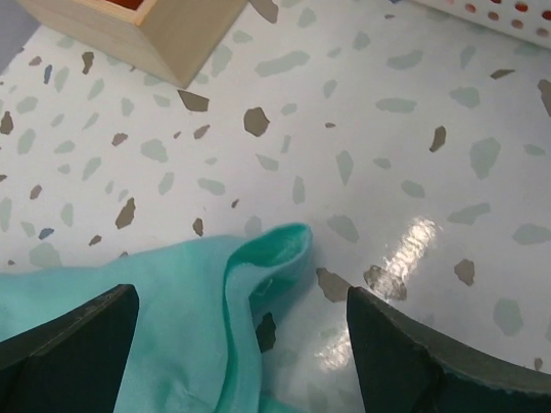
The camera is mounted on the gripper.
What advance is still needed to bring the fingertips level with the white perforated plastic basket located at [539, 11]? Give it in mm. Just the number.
95
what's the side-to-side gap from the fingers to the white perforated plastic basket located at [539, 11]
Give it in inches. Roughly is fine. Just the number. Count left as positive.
-5
